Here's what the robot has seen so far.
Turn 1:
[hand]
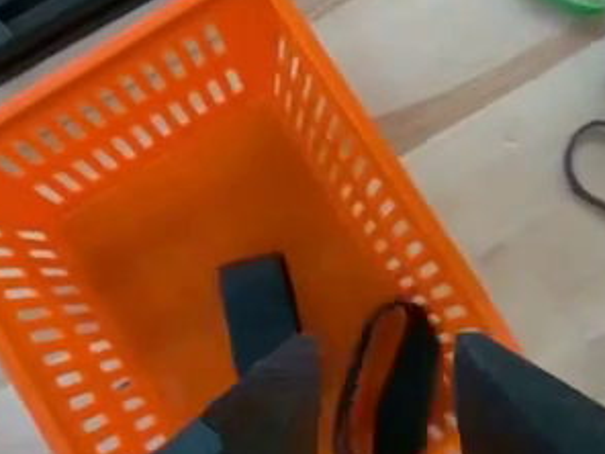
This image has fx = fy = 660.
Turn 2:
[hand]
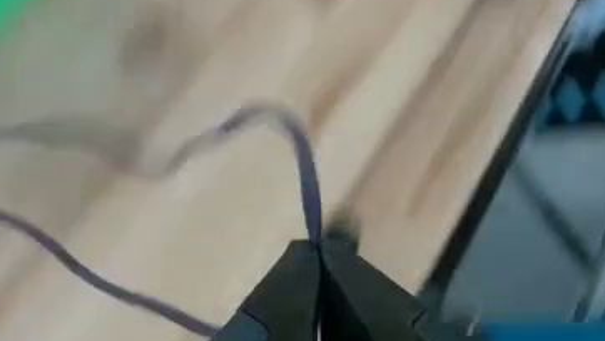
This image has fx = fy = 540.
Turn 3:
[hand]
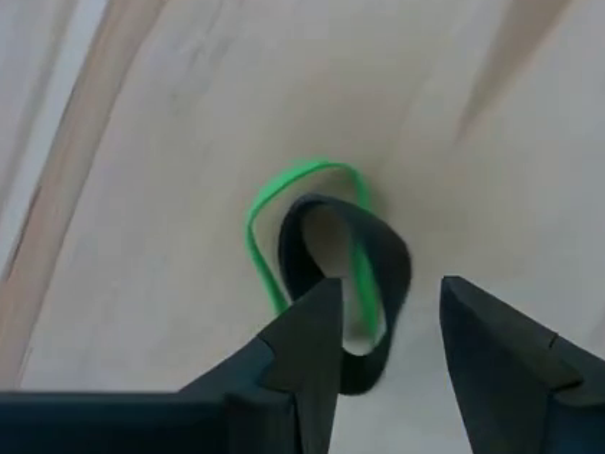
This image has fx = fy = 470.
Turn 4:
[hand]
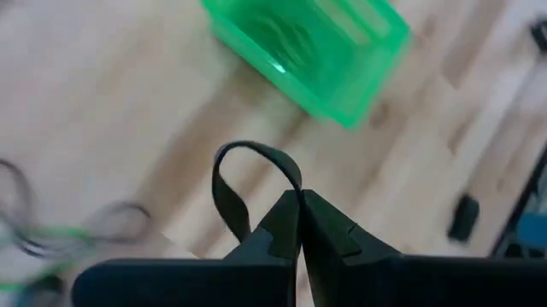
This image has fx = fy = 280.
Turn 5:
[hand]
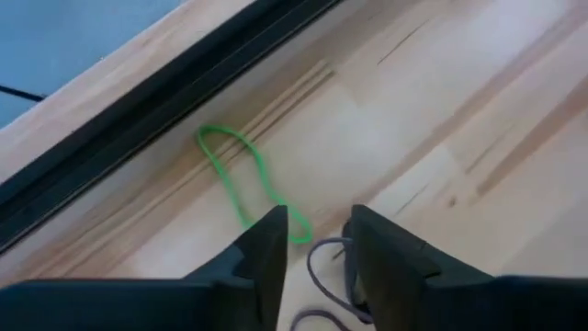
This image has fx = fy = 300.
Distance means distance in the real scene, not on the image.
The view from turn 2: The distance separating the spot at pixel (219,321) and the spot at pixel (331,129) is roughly 139 mm.
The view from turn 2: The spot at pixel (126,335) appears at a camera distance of 276 mm.
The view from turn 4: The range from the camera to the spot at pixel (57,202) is 205 mm.
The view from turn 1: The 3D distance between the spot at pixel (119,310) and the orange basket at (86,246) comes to 24 mm.
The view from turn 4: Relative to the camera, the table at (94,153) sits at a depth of 213 mm.
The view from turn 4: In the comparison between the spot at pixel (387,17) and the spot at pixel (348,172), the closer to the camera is the spot at pixel (387,17).
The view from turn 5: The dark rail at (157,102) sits 130 mm from the camera.
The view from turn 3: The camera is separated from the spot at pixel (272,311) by 150 mm.
